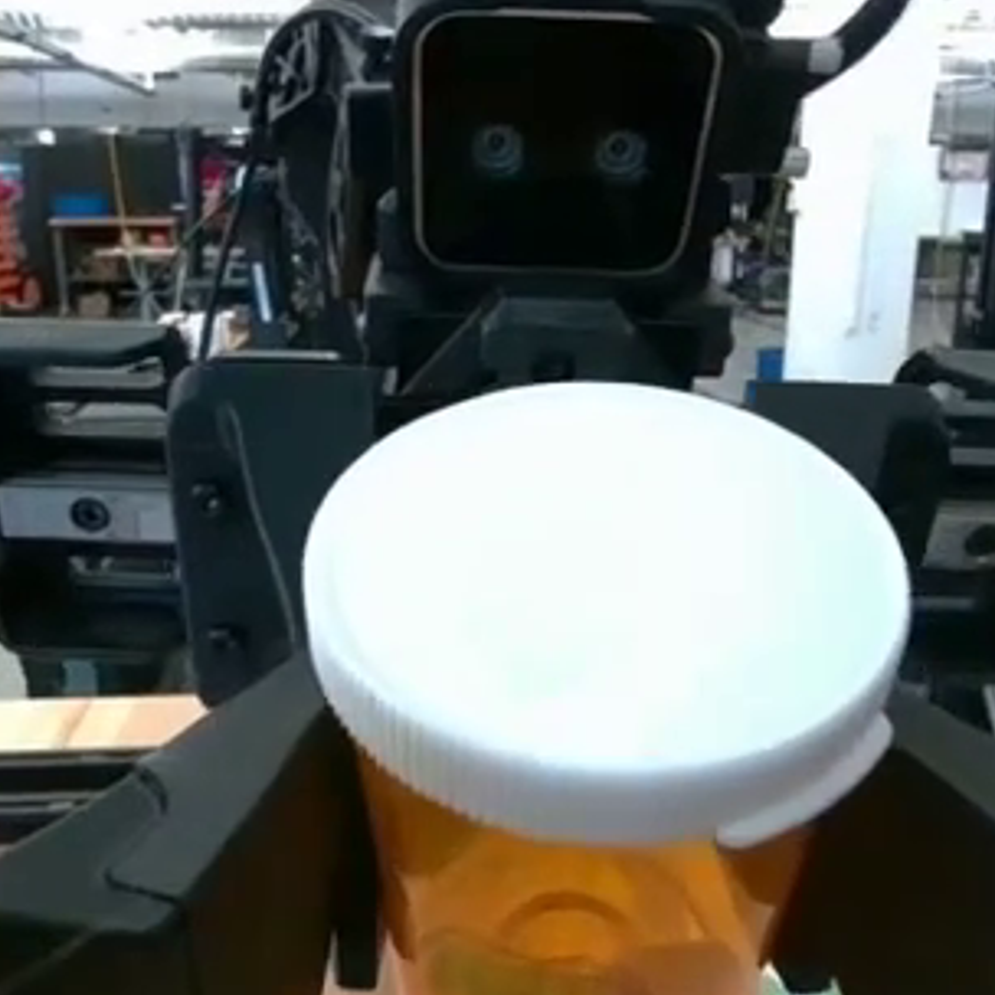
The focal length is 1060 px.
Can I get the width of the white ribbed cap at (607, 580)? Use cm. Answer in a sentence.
The white ribbed cap at (607, 580) is roughly 4.4 cm across.
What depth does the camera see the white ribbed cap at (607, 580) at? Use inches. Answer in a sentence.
From where the picture was taken, the white ribbed cap at (607, 580) is about 3.1 in away.
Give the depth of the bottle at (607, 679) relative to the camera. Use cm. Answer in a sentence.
The bottle at (607, 679) has a depth from the camera of 7.5 cm.
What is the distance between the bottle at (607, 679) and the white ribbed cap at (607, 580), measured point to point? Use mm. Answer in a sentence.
The white ribbed cap at (607, 580) lies at a distance from the bottle at (607, 679) of about 8 mm.
